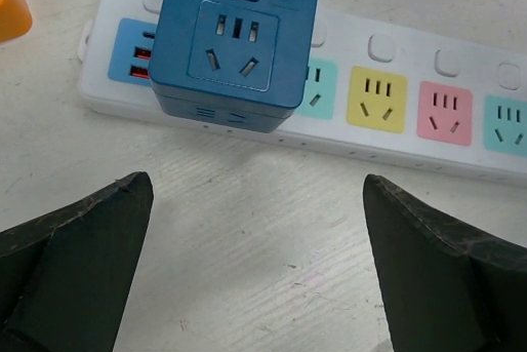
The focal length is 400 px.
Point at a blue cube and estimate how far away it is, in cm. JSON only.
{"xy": [231, 47], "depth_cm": 15.2}
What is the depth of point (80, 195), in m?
0.217
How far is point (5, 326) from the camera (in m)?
0.070
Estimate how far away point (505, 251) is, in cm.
7.8
